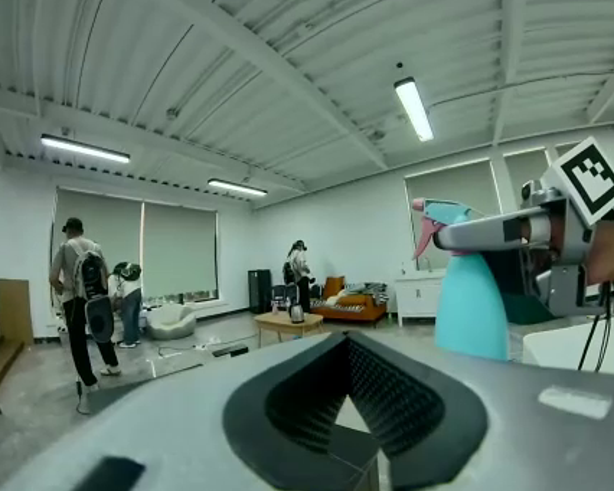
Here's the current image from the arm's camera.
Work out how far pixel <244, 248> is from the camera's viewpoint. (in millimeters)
5744 millimeters.

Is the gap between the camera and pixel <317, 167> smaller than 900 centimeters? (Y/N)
Y.

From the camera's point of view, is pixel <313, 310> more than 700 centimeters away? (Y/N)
N.

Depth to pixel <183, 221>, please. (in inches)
187.1 inches.

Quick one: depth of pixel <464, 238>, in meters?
0.174 meters.

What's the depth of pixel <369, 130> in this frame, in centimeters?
273.2 centimeters.

